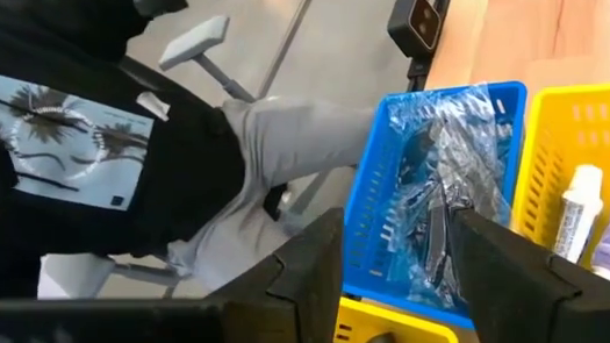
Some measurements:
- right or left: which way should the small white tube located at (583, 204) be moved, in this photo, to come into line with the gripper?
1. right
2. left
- 2
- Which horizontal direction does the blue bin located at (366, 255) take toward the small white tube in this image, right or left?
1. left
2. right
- 2
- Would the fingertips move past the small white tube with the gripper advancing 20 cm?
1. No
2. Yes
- 2
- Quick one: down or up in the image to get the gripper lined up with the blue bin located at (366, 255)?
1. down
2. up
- 1
